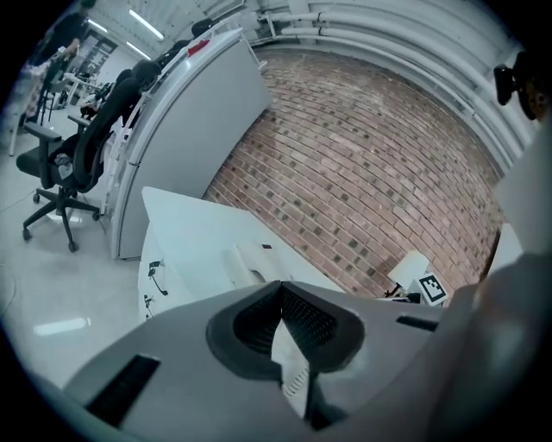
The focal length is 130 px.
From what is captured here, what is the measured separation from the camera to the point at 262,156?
81.0 centimetres

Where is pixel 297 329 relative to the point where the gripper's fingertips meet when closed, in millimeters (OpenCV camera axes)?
(7, 32, -28)

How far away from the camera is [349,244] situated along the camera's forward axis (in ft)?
2.038

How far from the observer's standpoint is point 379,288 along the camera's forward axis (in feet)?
1.802

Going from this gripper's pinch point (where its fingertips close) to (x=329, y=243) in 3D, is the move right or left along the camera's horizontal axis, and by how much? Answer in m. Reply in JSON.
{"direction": "right", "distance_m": 0.264}

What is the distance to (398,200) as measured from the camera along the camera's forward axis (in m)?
0.548

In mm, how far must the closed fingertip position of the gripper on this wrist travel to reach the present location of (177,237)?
305

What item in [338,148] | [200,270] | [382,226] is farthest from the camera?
[338,148]

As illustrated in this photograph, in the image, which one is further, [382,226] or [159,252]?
[382,226]

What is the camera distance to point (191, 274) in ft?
0.791

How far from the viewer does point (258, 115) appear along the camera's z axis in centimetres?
76.3

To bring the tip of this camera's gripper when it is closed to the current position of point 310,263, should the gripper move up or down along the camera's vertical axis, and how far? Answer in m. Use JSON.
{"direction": "down", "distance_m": 0.190}

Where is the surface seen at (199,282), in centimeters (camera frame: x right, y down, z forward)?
(-16.5, 13.6, 23.6)

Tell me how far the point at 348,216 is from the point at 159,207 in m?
0.766

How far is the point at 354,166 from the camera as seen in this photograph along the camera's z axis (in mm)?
633

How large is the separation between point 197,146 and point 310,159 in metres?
0.646

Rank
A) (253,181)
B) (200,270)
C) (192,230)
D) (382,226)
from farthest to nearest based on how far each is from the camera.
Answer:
(253,181)
(382,226)
(192,230)
(200,270)

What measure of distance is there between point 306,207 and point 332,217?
14.8 centimetres

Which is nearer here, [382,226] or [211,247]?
[211,247]

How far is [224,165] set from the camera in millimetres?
904

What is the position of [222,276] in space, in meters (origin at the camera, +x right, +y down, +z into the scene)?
(-0.130, 0.136, 0.276)

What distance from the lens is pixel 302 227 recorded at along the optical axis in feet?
2.312

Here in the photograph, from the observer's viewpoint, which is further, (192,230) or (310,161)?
(310,161)

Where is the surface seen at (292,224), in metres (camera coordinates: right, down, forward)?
(0.085, 0.035, 0.722)

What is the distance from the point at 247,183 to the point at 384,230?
849 mm

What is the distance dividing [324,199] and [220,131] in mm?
724

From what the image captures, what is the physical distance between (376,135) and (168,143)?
113.5 centimetres
